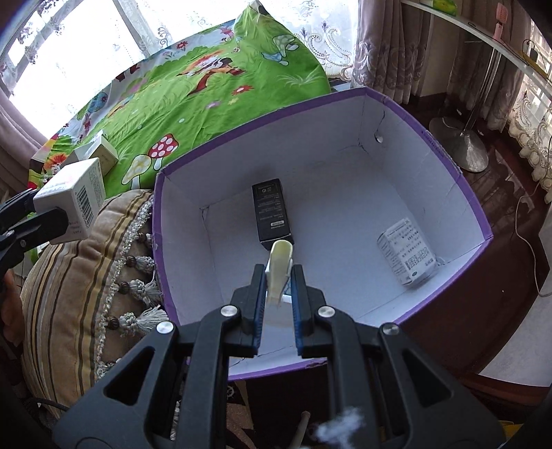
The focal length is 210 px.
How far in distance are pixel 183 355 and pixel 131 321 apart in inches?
3.62

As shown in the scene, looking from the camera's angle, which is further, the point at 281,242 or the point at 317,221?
the point at 317,221

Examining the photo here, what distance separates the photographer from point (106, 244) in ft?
0.484

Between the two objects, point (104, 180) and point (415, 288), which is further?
point (104, 180)

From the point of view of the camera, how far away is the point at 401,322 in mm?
119

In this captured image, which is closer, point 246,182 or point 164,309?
point 164,309

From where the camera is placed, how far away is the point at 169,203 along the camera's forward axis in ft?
0.777

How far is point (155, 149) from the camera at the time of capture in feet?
0.897

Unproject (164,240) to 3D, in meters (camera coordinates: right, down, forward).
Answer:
(-0.122, 0.028, 0.201)

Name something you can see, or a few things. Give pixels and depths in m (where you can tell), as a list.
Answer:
- black carton (270, 212): 0.260 m
- open purple box (483, 221)
- small white carton (408, 252): 0.204 m

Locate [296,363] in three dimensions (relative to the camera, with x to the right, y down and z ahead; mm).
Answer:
(13, 111, 130)

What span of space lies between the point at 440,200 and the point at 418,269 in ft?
0.273

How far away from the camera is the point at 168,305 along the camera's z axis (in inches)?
6.17

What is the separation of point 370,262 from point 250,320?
0.215 metres

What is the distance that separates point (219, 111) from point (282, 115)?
10.1 cm

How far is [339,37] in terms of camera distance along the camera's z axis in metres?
0.734

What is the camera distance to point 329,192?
0.301 meters

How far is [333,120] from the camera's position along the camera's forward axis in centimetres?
26.6
